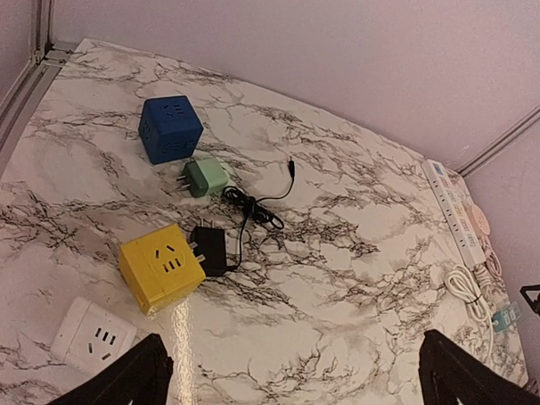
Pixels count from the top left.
Estimate the left/right move needed to align the gripper with the blue cube socket at x=171, y=128.
Left by 13.8 centimetres.
Tell me the along-axis distance from the gripper's tips to the white socket at x=92, y=338.
About 5.3 centimetres.
Move the end effector until it points at the white socket at x=92, y=338 — how far in each direction, sideways and vertical?
Left by 15.1 centimetres / down by 8.3 centimetres.
my fingertips and the yellow cube socket at x=159, y=266, less than 30 centimetres apart? True or false?
True.
How far forward is the green adapter, measured from the fingertips along where the gripper points?
About 26.4 centimetres.
Measure the sideways offset of the black plug at x=207, y=239 from the jaws.
Left by 9.0 centimetres.
